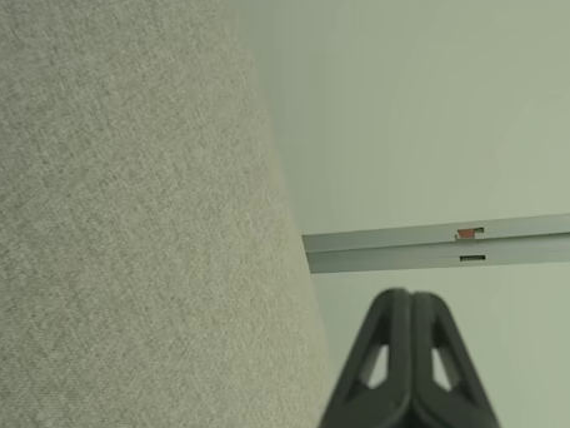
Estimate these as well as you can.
Depth estimate for the spot at pixel <398, 172>, please.
A. 562.5 cm B. 288.1 cm C. 147.5 cm D. 75.6 cm
D
What's nearer the camera in this picture, the spot at pixel <445, 149> or the spot at pixel <145, 230>?
A. the spot at pixel <145, 230> B. the spot at pixel <445, 149>
A
Need to know if the spot at pixel <135, 51> is further from the camera than the spot at pixel <533, 377>.
A. No B. Yes
A
What is the depth value of the spot at pixel <444, 58>?
A. 24.5 cm B. 14.8 cm C. 40.5 cm D. 67.1 cm
D
Give the depth of the spot at pixel <558, 304> relative to the camera.
A. 79.8 cm B. 177.1 cm C. 118.9 cm
A
